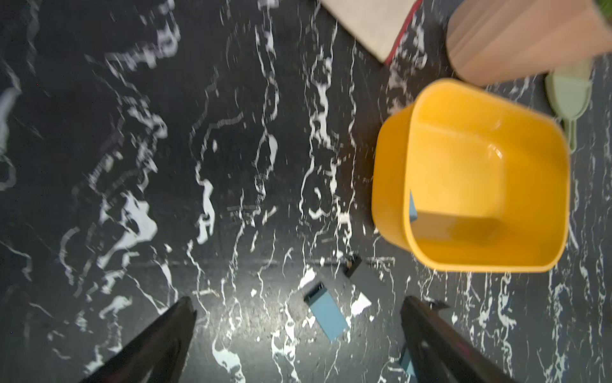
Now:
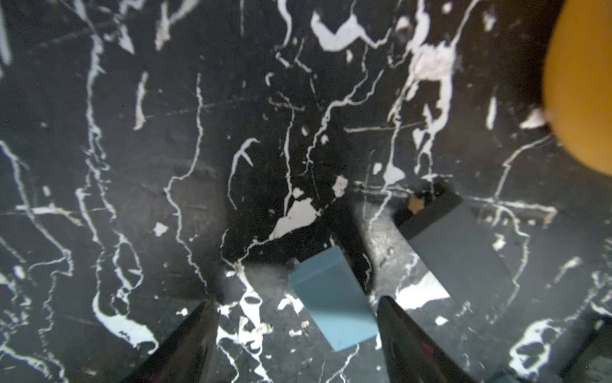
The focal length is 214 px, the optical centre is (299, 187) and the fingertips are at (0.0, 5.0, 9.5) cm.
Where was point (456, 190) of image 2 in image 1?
[360, 256]
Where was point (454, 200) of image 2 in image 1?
[360, 261]
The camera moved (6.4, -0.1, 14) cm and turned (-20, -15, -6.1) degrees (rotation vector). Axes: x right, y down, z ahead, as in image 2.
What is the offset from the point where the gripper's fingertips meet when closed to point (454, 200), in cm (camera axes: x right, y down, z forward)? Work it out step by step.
In image 1: (360, 261)
Lens distortion: small, but non-square pixels can throw off triangulation
Estimated depth ≈ 8.0 cm
Right of the camera = (x − centre x) × depth / focal length = (454 − 299) × 8.0 / 214 = 5.8 cm
Down from the camera = (y − centre y) × depth / focal length = (200 − 187) × 8.0 / 214 = 0.5 cm
From the fingertips = (right, down, depth) − fingertips = (5.8, 0.5, 8.0) − (0.0, 5.0, 9.5) = (5.8, -4.5, -1.5) cm
Between the fingers? no
